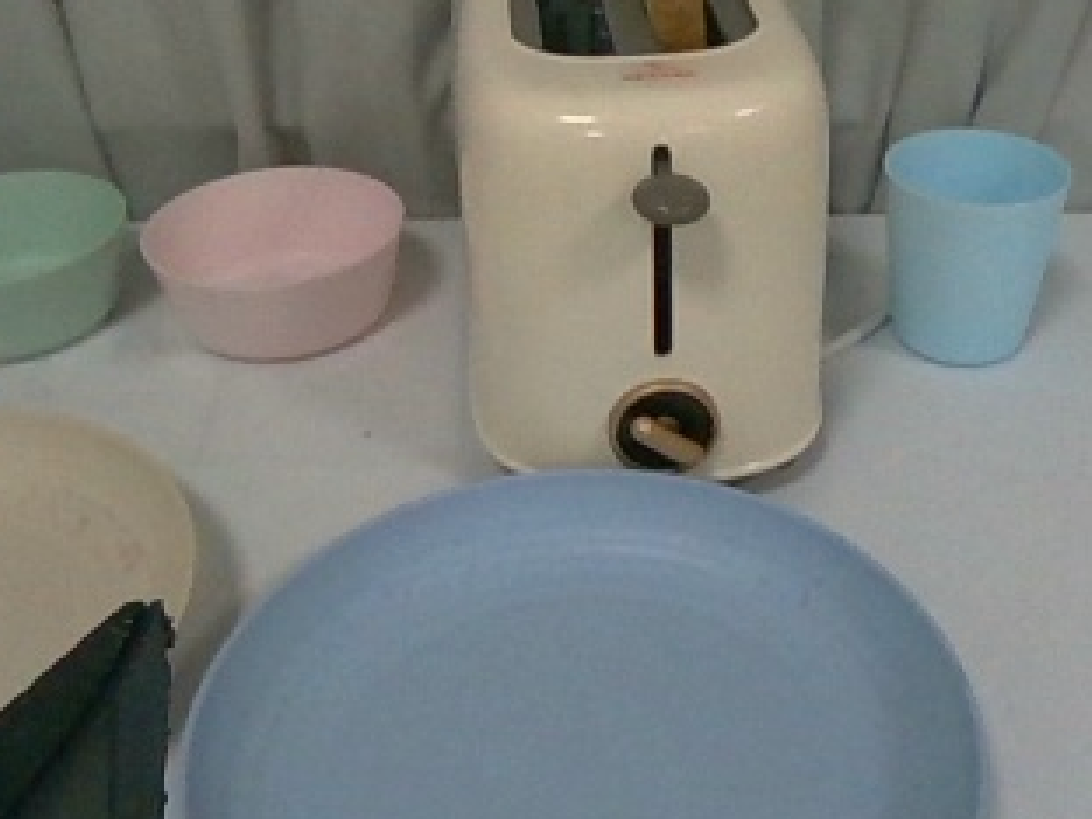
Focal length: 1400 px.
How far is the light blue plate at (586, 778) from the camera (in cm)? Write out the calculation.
Real span ~ 21.8 cm
Edge pixels: (187, 789), (981, 789)
Span in pixels = 981 - 187 = 794 px
Depth = focal length * real span / span in pixels = 1400 * 21.8 / 794 = 38.4 cm
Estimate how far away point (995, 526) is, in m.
0.511
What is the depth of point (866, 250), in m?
0.678
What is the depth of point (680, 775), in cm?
40.7
